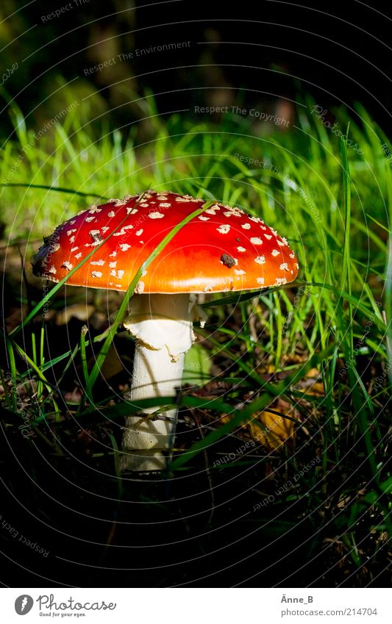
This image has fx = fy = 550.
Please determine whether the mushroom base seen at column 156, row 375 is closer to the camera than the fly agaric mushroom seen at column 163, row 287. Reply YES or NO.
NO

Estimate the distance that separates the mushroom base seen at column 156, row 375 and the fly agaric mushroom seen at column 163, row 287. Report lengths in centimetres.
about 7.5 cm

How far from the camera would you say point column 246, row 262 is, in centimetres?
about 24.7 cm

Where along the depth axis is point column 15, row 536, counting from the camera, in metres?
about 0.220 m

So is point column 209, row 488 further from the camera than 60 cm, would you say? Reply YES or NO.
NO

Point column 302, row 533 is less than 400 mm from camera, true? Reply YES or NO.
YES

